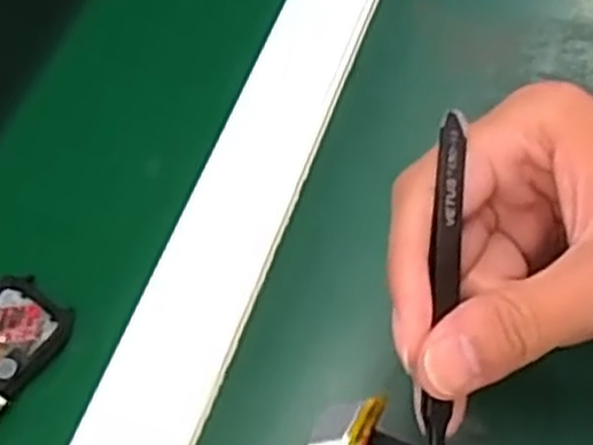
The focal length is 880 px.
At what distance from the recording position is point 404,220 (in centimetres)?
25.0

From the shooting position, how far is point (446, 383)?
0.743 feet

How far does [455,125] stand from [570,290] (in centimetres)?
5.7

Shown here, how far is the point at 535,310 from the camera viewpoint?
9.06 inches

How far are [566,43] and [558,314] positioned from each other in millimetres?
193

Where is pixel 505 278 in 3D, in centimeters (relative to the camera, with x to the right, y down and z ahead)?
(6.4, 1.7, 26.5)

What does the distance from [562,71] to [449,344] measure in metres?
0.191

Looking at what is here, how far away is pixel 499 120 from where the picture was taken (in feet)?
0.827

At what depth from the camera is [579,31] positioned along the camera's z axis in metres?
0.386

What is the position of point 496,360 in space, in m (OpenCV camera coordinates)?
(0.054, 0.037, 0.234)

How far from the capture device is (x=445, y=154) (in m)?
0.248

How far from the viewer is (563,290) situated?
22.8 centimetres

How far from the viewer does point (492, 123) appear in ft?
0.828

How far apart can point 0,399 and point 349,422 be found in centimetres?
12.9

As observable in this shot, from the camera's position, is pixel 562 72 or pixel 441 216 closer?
pixel 441 216

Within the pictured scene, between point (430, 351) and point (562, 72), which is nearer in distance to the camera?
point (430, 351)

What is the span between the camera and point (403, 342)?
0.776 feet

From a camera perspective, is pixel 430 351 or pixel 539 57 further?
pixel 539 57

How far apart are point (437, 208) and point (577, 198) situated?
0.040 meters

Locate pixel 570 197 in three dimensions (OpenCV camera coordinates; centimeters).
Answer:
(7.8, -0.7, 24.5)
